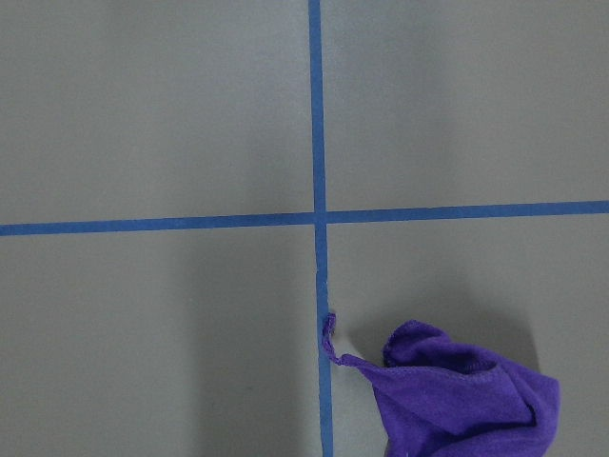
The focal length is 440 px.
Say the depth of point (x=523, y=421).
31.4 centimeters
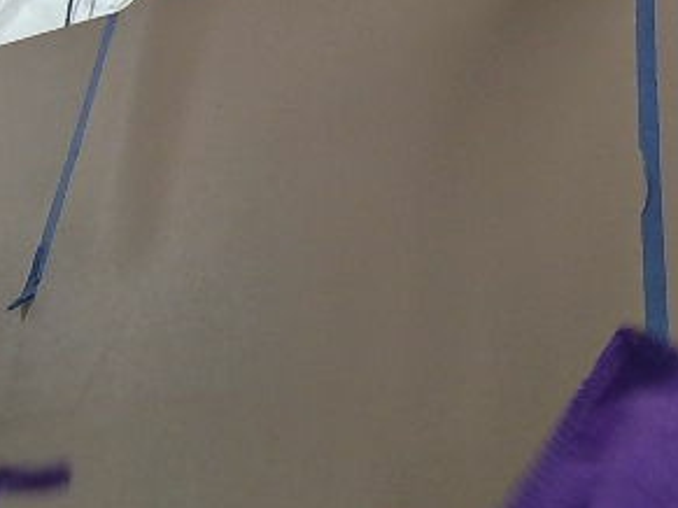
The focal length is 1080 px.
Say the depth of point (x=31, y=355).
67.1 centimeters
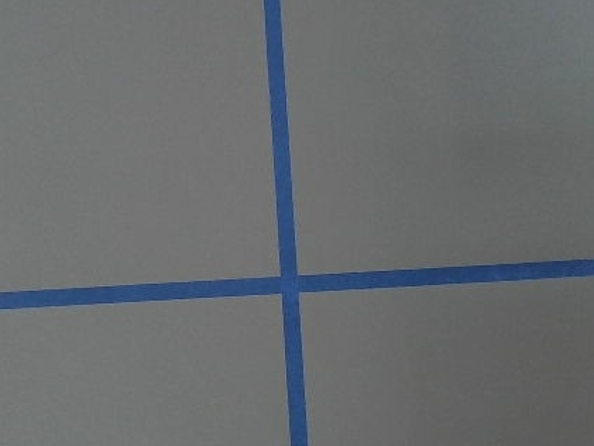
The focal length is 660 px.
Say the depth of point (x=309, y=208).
38.7 centimeters
